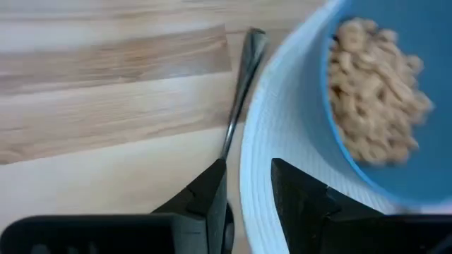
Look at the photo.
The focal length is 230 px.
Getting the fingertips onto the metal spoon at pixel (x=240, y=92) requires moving 0.0 inches left, 0.8 inches up and 3.7 inches forward.
